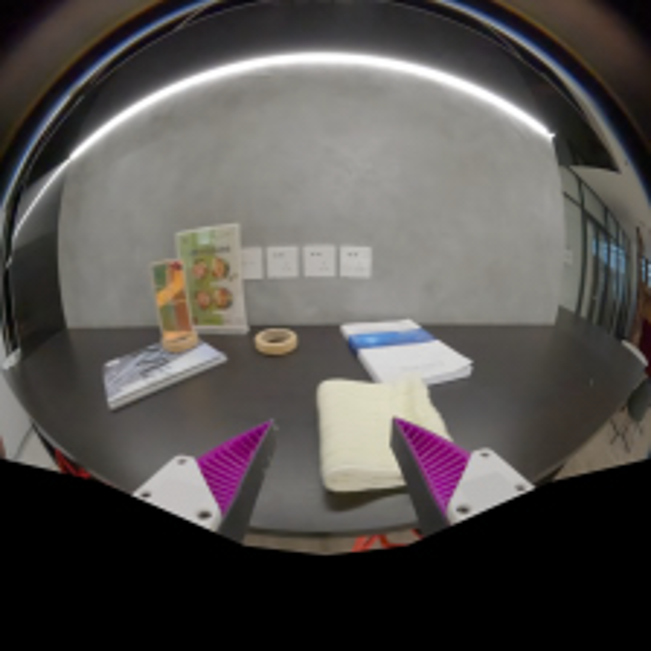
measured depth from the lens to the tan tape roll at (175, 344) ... 553 millimeters
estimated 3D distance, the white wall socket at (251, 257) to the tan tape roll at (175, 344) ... 318 millimeters
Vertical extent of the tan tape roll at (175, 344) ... 37 millimeters
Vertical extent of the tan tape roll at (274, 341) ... 29 millimeters
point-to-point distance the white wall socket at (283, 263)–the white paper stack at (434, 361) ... 471 millimeters
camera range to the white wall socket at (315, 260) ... 693 millimeters
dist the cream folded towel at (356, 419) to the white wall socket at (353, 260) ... 487 millimeters
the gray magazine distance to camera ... 421 millimeters
